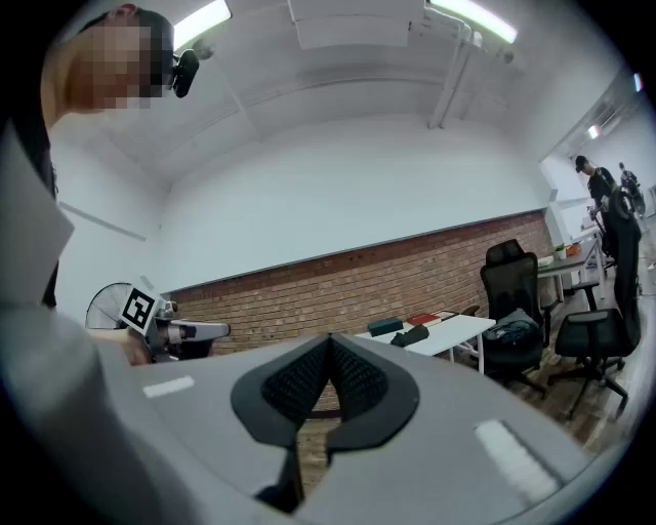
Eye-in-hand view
Between the surface at <422, 340> and the surface at <273, 293>, the one that comes first in depth is the surface at <422, 340>.
Between the surface at <297, 324> and the surface at <346, 117>, the one that comes first in depth is the surface at <297, 324>.
Between the surface at <402, 242> and the surface at <468, 313>, the one that comes first in depth is the surface at <468, 313>.
The 3D distance between the surface at <468, 313> and the surface at <402, 242> comes to 0.80 m.
The distance between the camera and the surface at <457, 240> comes out to 1.25 m.
